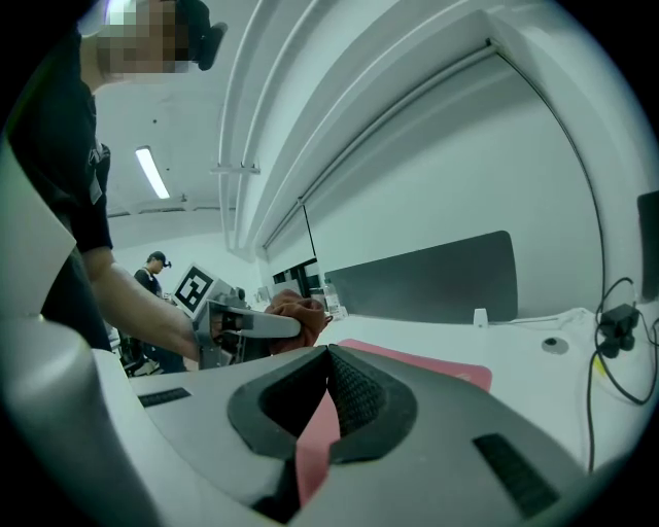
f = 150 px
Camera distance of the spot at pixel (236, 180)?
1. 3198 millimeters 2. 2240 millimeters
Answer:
2
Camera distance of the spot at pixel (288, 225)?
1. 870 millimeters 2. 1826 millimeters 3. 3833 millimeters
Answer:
2
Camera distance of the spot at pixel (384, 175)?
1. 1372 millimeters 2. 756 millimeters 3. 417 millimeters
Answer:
2
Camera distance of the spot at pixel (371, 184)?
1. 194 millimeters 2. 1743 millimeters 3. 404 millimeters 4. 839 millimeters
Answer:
4
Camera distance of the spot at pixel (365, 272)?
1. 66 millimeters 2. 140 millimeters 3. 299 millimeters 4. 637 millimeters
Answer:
4
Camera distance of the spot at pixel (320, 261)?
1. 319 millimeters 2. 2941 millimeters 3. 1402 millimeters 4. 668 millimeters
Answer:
3
